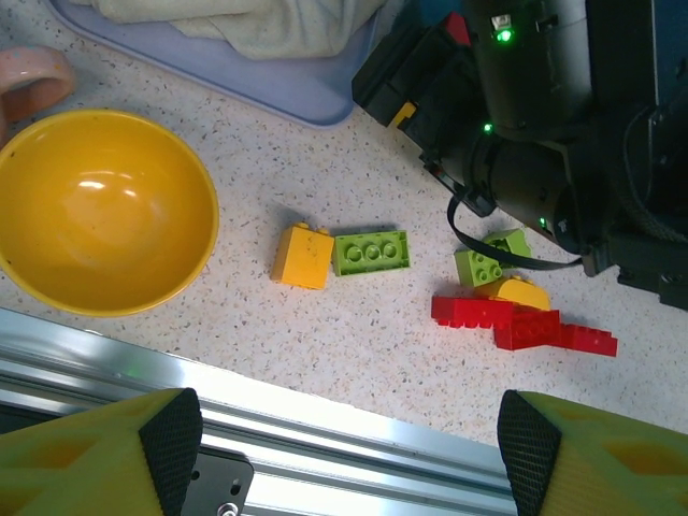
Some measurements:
Query: Before I do anything, I need to know how wide the yellow brick near 301,256 is.
A) 3.8 centimetres
B) 0.9 centimetres
C) 1.9 centimetres
D) 0.4 centimetres
Result: A
Query: Which is further into the scene, the green brick near 371,253 or the yellow brick near 301,256?
A) the green brick
B) the yellow brick
Result: A
